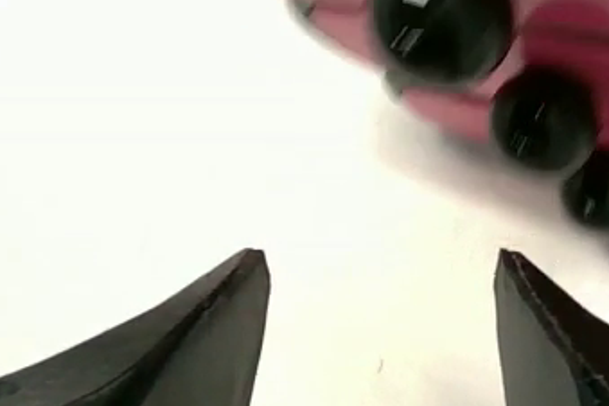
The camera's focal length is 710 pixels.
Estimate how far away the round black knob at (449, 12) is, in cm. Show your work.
Actual size ≈ 2.8 cm
Edge pixels: (369, 12), (511, 12)
Apparent size = 511 - 369 = 142 px
Depth = focal length * actual size / apparent size = 710 * 2.8 / 142 = 14.0 cm
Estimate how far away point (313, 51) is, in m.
0.381
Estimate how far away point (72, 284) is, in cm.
42.6
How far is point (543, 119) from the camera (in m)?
0.179
